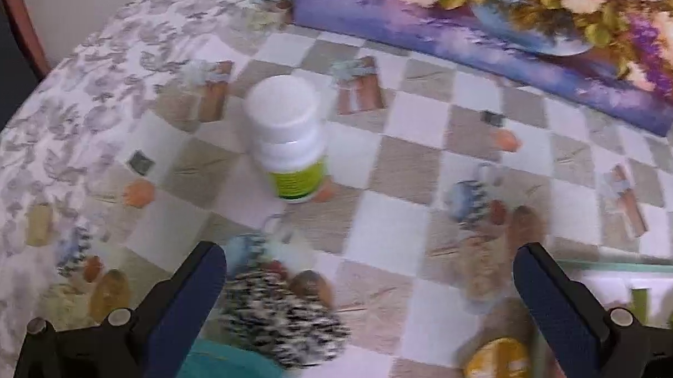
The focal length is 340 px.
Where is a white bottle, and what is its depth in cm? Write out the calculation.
Position in the image: (281, 105)
Opposite edges: (252, 145), (322, 132)
Span in the image = √((322 - 252)² + (145 - 132)²) = 71 px
Real span ≈ 5.0 cm
Depth = focal length · real span / span in the image = 340 · 5.0 / 71 = 23.9 cm
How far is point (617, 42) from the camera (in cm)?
33.5
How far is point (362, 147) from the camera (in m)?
0.331
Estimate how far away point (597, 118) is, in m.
0.387
